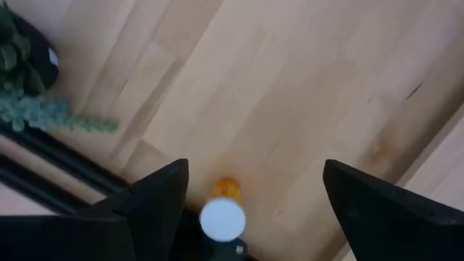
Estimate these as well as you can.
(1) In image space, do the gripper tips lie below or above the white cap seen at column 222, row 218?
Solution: above
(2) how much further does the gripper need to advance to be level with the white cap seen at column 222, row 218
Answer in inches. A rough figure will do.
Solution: 4 inches
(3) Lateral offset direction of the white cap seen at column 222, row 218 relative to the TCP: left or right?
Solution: left
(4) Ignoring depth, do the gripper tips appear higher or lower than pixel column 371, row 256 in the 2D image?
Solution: higher
